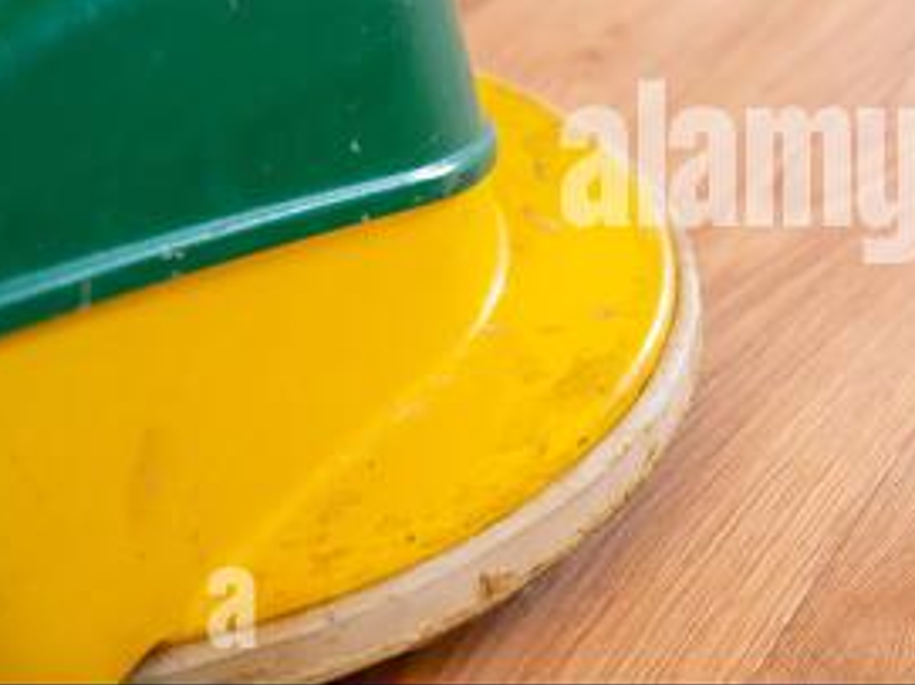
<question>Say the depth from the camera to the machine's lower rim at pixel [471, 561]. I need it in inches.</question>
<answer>49.5 in</answer>
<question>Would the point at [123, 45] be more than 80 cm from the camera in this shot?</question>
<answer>yes</answer>
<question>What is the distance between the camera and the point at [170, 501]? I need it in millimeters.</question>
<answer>1220 mm</answer>
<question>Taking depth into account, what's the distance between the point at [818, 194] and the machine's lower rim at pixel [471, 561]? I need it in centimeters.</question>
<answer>40.6 cm</answer>
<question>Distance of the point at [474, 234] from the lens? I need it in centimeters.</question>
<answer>133.1 cm</answer>
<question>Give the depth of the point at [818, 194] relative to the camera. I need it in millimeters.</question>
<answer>1607 mm</answer>
